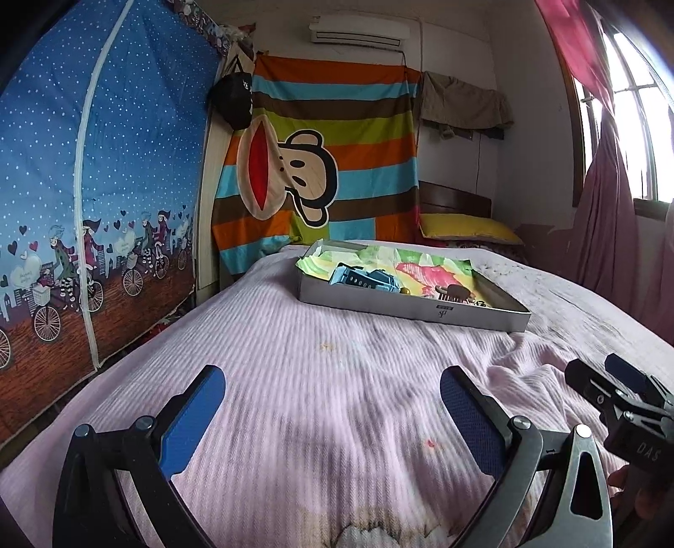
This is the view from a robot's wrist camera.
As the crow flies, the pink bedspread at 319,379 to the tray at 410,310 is 173 millimeters.
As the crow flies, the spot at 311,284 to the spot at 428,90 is 2012 millimeters.
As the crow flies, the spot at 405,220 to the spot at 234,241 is 1024 millimeters.
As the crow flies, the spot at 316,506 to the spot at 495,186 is 2249 millimeters.
